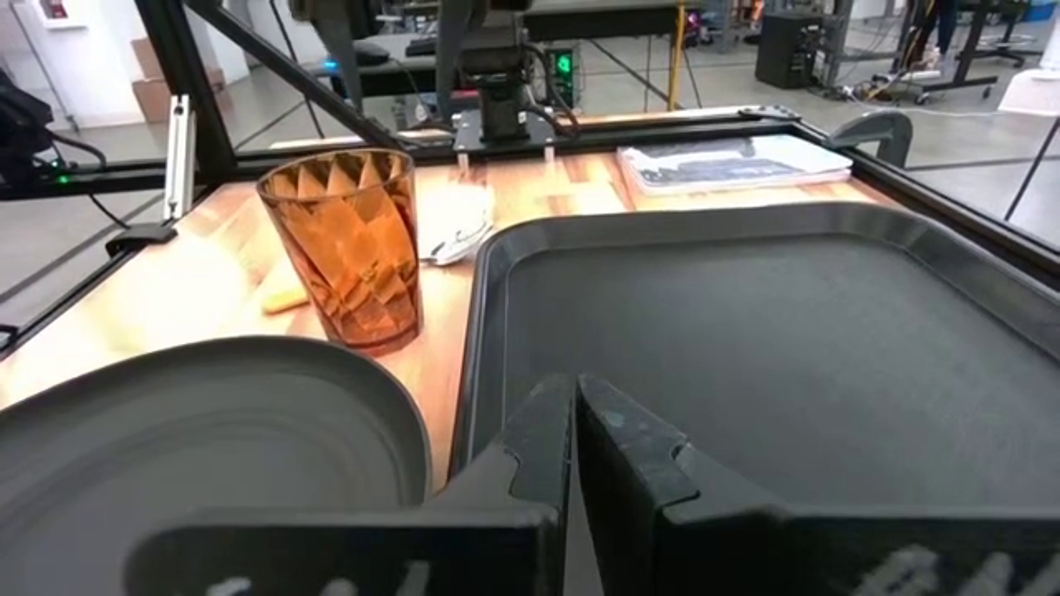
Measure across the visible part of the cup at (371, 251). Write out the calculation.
Physical size: about 7.2 cm
Edge pixels: (291, 256), (416, 249)
Size in pixels = sqrt((416 - 291)^2 + (256 - 249)^2) = 125 px
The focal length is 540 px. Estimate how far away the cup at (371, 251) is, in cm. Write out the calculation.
Distance = focal length * physical size / size in pixels = 540 * 7.2 / 125 = 31.1 cm
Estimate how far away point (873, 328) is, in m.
0.336
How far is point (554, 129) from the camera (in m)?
0.695
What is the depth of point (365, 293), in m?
0.320
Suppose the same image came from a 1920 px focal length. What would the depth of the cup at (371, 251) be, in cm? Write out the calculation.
Distance = focal length * physical size / size in pixels = 1920 * 7.2 / 125 = 110.6 cm
